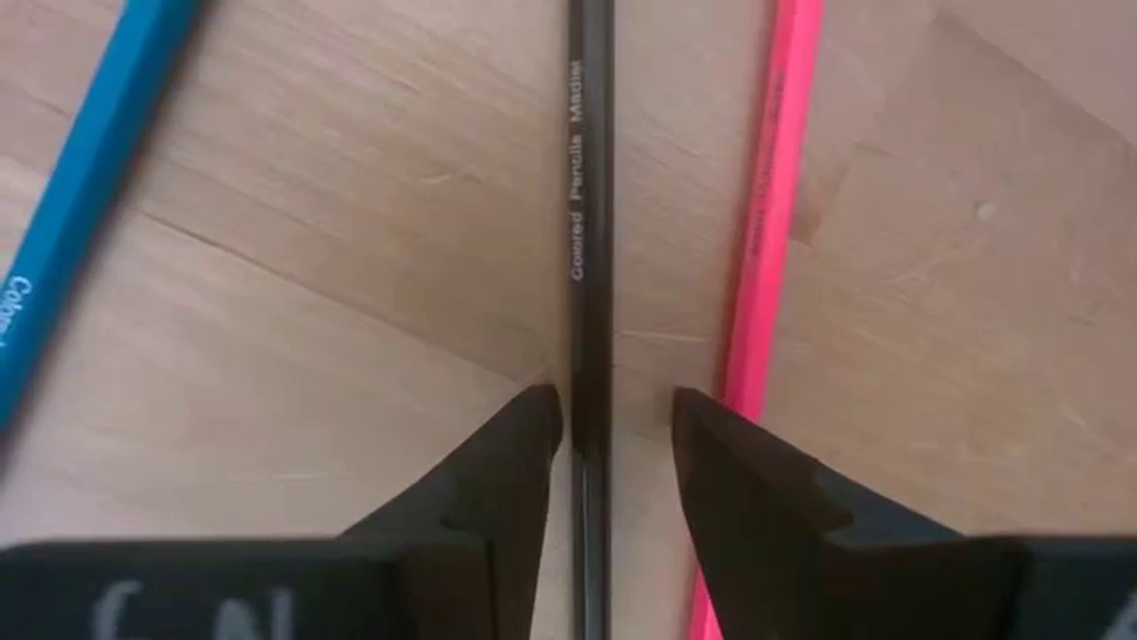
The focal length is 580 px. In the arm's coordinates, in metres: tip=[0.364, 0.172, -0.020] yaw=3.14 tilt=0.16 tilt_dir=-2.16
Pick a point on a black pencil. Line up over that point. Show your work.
Black pencil: pixel (590, 196)
Going straight down, the gripper lands at: (624, 420)
Error right in the image ≈ -0.008 m
Error up in the image ≈ 0.042 m
Image right, in the arm's axes = (cos(yaw), sin(yaw)) = (cos(3.14), sin(3.14)) = (-1.000, 0.002)
Image up, in the arm's axes = (-sin(yaw), cos(yaw)) = (-0.002, -1.000)
Move = error right * image right + error up * image up = -0.008 * (-1.000, 0.002) + 0.042 * (-0.002, -1.000) = (0.008, -0.042) m
New position = tip + move = (0.364, 0.172) + (0.008, -0.042) = (0.372, 0.130) m
Length of the move = sqrt(0.008^2 + (-0.042)^2) = 0.043 m
Lined up before the move (within 0.02 m)? 0.043 >= 0.02, so no
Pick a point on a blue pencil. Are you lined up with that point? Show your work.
Blue pencil: pixel (80, 196)
Going straight down, the gripper lands at: (624, 420)
Error right in the image ≈ -0.081 m
Error up in the image ≈ 0.042 m
Image right, in the arm's axes = (cos(yaw), sin(yaw)) = (cos(3.14), sin(3.14)) = (-1.000, 0.002)
Image up, in the arm's axes = (-sin(yaw), cos(yaw)) = (-0.002, -1.000)
Move = error right * image right + error up * image up = -0.081 * (-1.000, 0.002) + 0.042 * (-0.002, -1.000) = (0.081, -0.042) m
New position = tip + move = (0.364, 0.172) + (0.081, -0.042) = (0.445, 0.130) m
Length of the move = sqrt(0.081^2 + (-0.042)^2) = 0.091 m
Lined up (within 0.02 m)? 0.091 >= 0.02, so no
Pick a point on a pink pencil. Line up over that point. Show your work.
Pink pencil: pixel (779, 212)
Going straight down, the gripper lands at: (624, 420)
Error right in the image ≈ 0.024 m
Error up in the image ≈ 0.039 m
Image right, in the arm's axes = (cos(yaw), sin(yaw)) = (cos(3.14), sin(3.14)) = (-1.000, 0.002)
Image up, in the arm's axes = (-sin(yaw), cos(yaw)) = (-0.002, -1.000)
Move = error right * image right + error up * image up = 0.024 * (-1.000, 0.002) + 0.039 * (-0.002, -1.000) = (-0.024, -0.039) m
New position = tip + move = (0.364, 0.172) + (-0.024, -0.039) = (0.340, 0.133) m
Length of the move = sqrt((-0.024)^2 + (-0.039)^2) = 0.046 m
Lined up before the move (within 0.02 m)? 0.046 >= 0.02, so no
